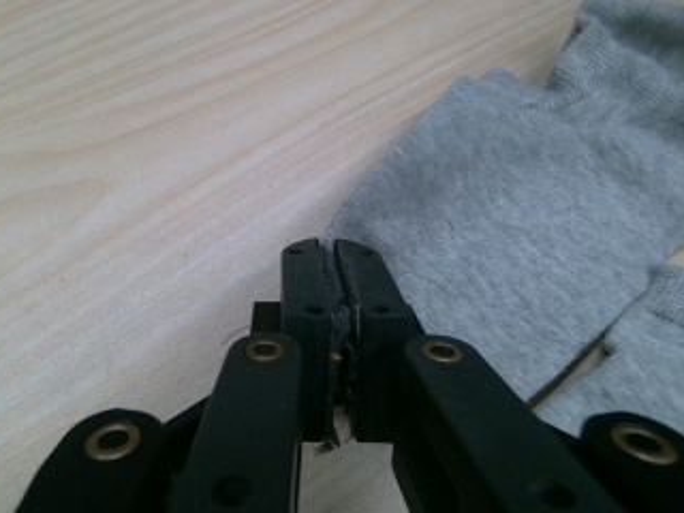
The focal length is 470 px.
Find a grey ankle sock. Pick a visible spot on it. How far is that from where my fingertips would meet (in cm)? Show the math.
Where the fingertips would meet: pixel (328, 287), depth ≈ 11.4 cm
Grey ankle sock: pixel (543, 187), depth ≈ 12.5 cm
Ahead = object depth - fingertip depth = 12.5 - 11.4 = 1.1 cm
Right of the fingertips ≈ 5.9 cm
Down from the fingertips ≈ -2.6 cm
Distance = √(ahead² + right² + down²) = √(1.1² + 5.9² + (-2.6)²) = 6.5 cm
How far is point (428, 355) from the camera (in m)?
0.069
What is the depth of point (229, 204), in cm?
13.3
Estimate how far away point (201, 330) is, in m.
0.117
